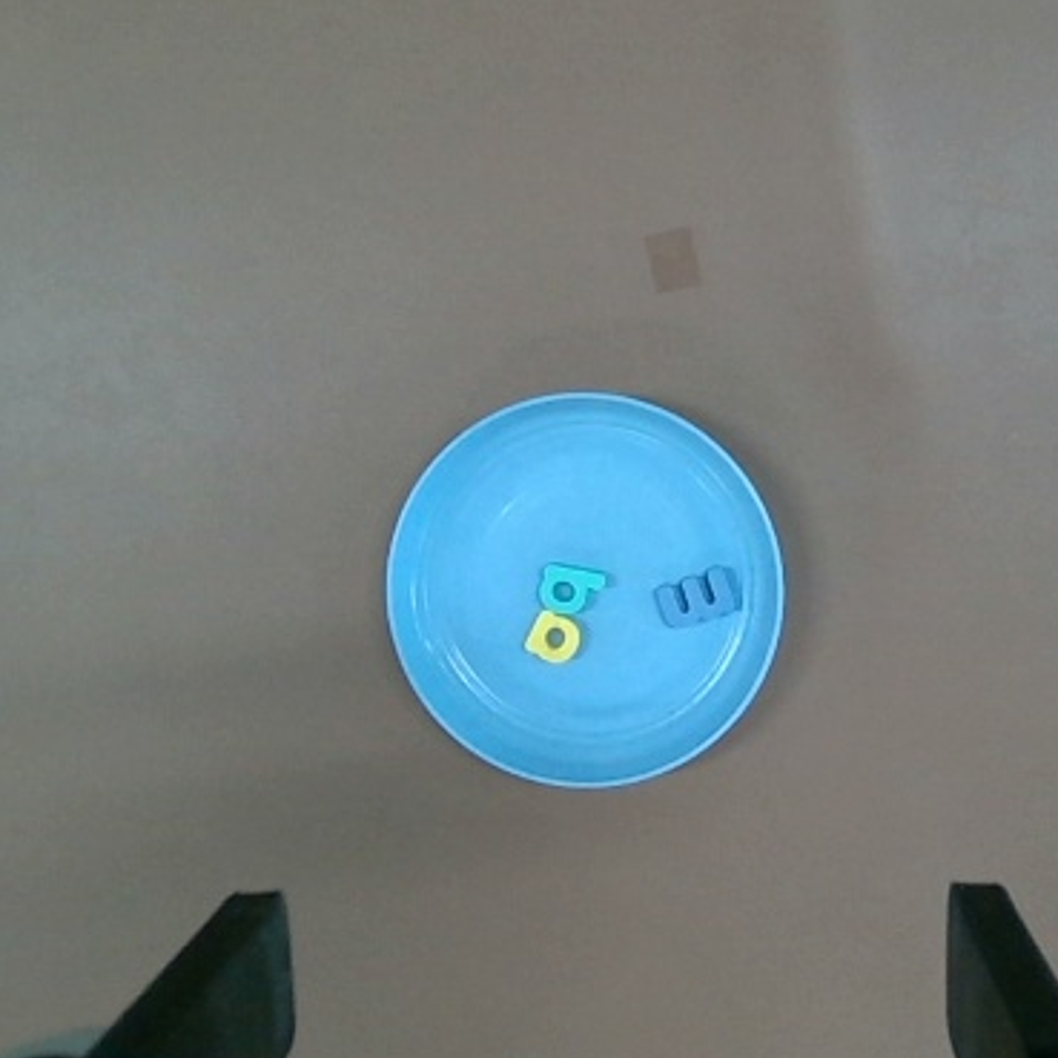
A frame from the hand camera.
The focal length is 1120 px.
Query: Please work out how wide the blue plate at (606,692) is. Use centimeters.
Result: Around 19.7 cm, I'd say.
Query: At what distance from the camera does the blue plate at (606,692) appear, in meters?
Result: About 0.573 m.
